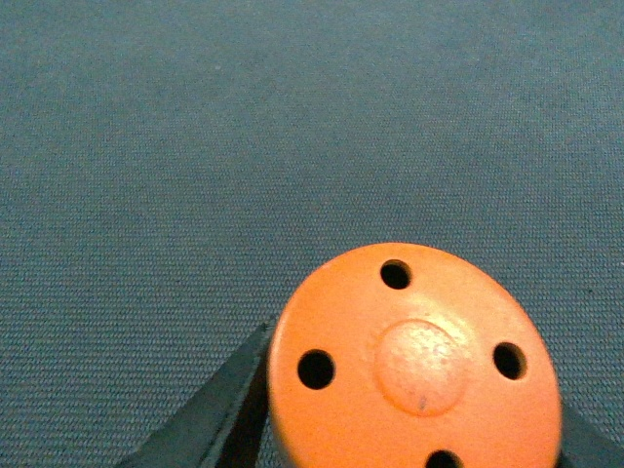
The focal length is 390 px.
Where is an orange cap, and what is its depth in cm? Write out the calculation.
Location: (408, 361)
Opposite edges: (269, 355), (548, 355)
Span in the image = 548 - 269 = 279 px
Real span ≈ 5.1 cm
Depth = focal length · real span / span in the image = 390 · 5.1 / 279 = 7.1 cm
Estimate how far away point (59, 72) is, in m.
0.26
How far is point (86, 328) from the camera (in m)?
0.15
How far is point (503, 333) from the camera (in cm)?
7.1
